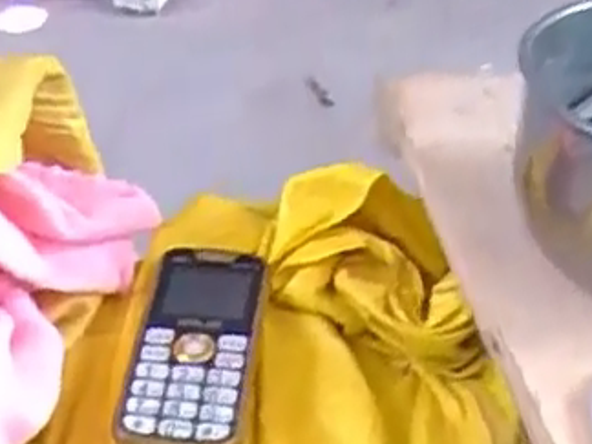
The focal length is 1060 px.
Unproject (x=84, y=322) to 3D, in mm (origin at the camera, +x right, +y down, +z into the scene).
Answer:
(-106, 51, 533)

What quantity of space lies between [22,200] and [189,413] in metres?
0.131

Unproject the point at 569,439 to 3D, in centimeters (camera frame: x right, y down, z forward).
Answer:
(10.6, 8.5, 41.2)

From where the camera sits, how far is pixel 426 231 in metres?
0.588

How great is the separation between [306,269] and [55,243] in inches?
5.11

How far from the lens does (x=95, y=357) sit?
541 mm

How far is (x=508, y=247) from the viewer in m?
0.525

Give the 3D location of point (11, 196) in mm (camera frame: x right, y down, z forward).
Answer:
(-134, -12, 502)

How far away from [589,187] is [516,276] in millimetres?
54

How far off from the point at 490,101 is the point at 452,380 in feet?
0.614

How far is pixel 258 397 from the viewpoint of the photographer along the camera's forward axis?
1.671 feet

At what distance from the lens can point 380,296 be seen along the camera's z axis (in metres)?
0.555

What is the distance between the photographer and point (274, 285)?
562 mm

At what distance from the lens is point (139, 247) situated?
0.562m

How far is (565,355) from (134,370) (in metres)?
0.194

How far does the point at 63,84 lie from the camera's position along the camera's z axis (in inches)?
21.29

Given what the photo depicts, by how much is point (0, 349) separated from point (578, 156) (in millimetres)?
275

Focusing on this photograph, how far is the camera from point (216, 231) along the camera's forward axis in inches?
23.43
